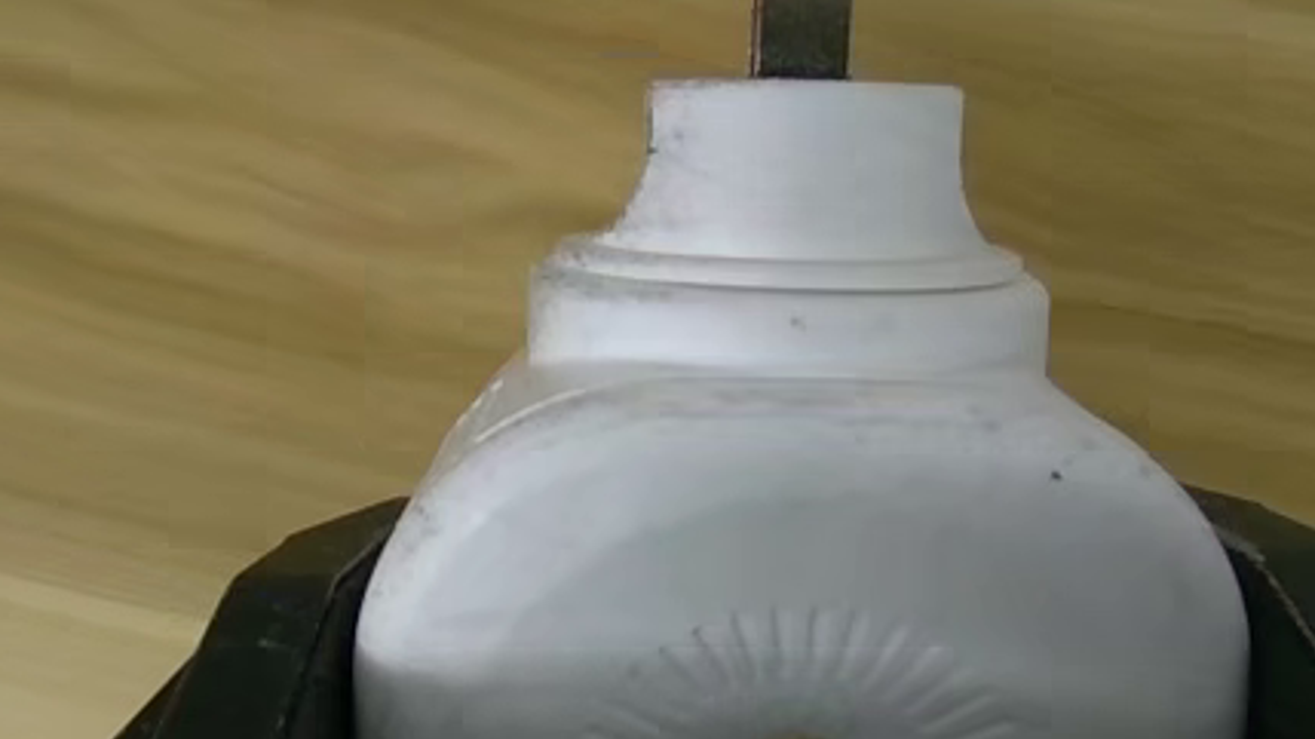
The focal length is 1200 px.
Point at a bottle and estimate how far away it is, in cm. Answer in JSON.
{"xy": [798, 670], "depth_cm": 7.1}
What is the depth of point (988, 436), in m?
0.071
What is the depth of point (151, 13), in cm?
16.1
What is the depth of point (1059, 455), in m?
0.071
